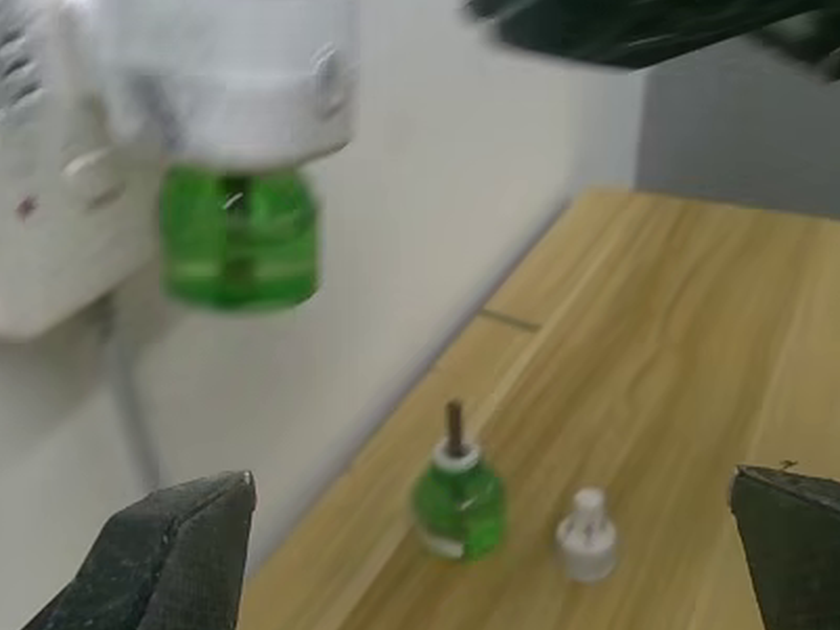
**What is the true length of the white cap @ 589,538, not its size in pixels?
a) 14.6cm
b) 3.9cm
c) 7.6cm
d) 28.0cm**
b)

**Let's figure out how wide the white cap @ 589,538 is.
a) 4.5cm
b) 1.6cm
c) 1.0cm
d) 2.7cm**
d)

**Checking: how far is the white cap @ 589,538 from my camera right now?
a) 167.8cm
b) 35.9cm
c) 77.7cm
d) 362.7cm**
b)

